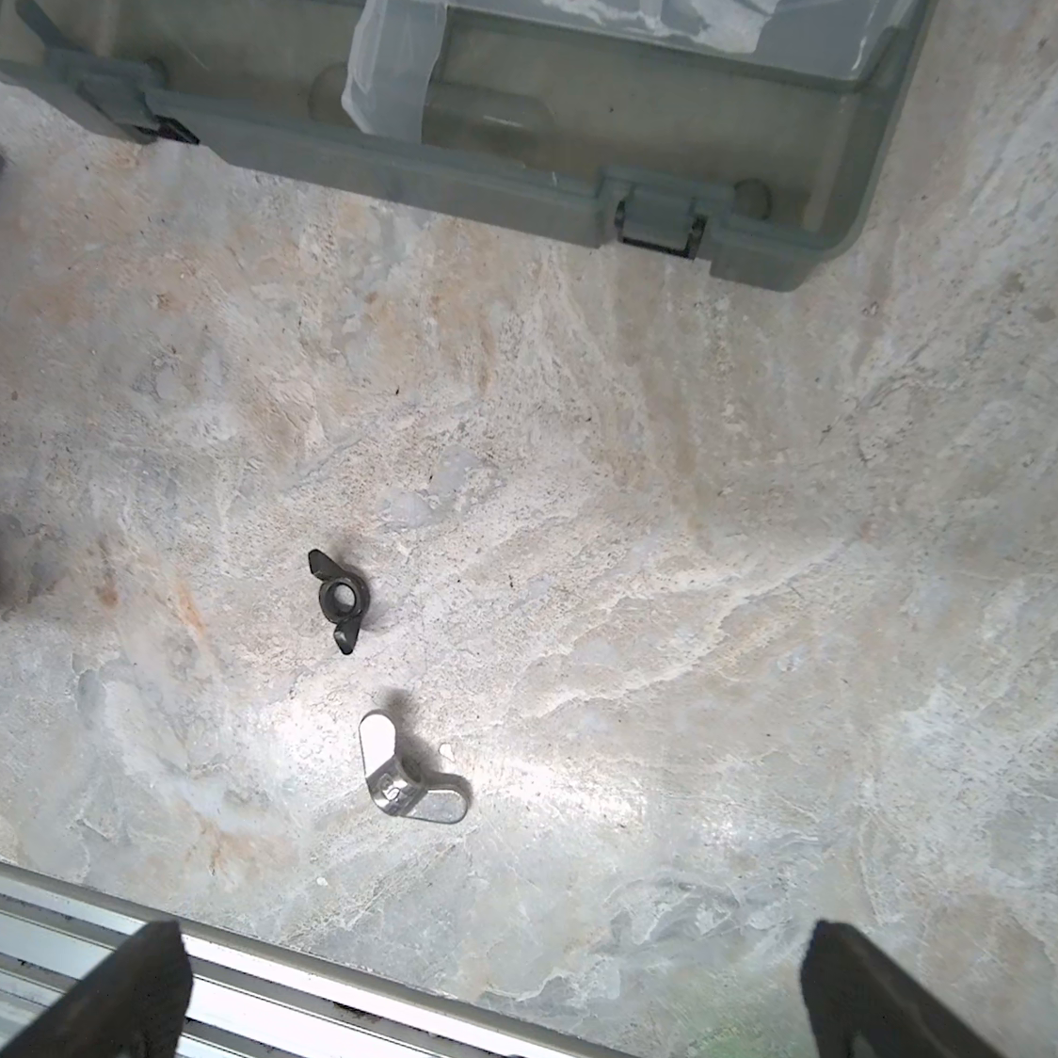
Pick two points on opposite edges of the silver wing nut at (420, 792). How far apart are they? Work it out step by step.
True size ≈ 5.1 cm
Edges: (359, 742), (458, 823)
Size in pixels = √((458 - 359)² + (823 - 742)²) = 128 px
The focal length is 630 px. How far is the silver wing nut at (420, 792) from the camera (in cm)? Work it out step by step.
Depth = focal length · true size / size in pixels = 630 · 5.1 / 128 = 25.1 cm
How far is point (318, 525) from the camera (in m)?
0.27
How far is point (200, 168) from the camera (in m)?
0.26
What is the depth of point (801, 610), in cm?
22.8
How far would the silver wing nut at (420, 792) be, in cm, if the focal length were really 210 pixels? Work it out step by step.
Depth = focal length · true size / size in pixels = 210 · 5.1 / 128 = 8.4 cm
